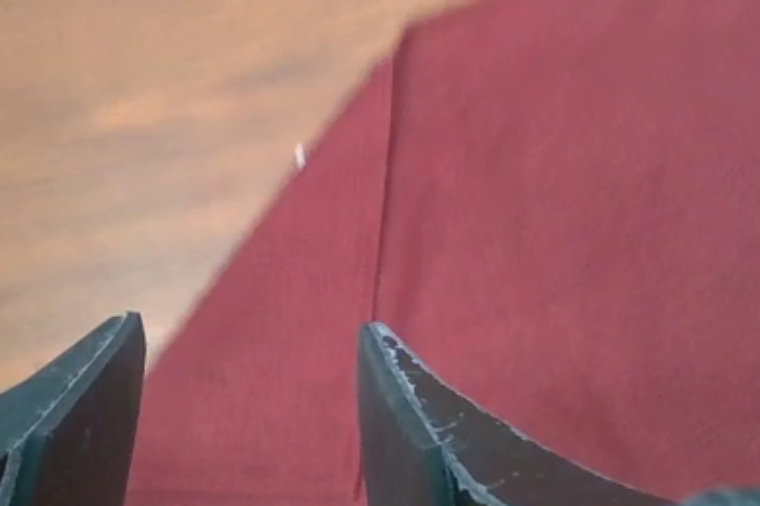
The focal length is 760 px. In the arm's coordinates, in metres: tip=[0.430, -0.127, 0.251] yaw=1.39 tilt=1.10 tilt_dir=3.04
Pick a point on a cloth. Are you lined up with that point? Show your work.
Cloth: pixel (610, 188)
Going straight down, the gripper lands at: (343, 382)
Gap right in the picture ≈ 0.136 m
Gap up in the picture ≈ 0.093 m
Picture right, in the arm's axes = (cos(yaw), sin(yaw)) = (cos(1.39), sin(1.39)) = (0.180, 0.984)
Picture up, in the arm's axes = (-sin(yaw), cos(yaw)) = (-0.984, 0.180)
Move = gap right × picture right + gap up × picture up = 0.136 × (0.180, 0.984) + 0.093 × (-0.984, 0.180) = (-0.067, 0.151) m
Target = tip + move = (0.430, -0.127) + (-0.067, 0.151) = (0.363, 0.024) m
Distance to move = √((-0.067)² + 0.151²) = 0.165 m
Lined up (within 0.02 m)? 0.165 ≥ 0.02, so no
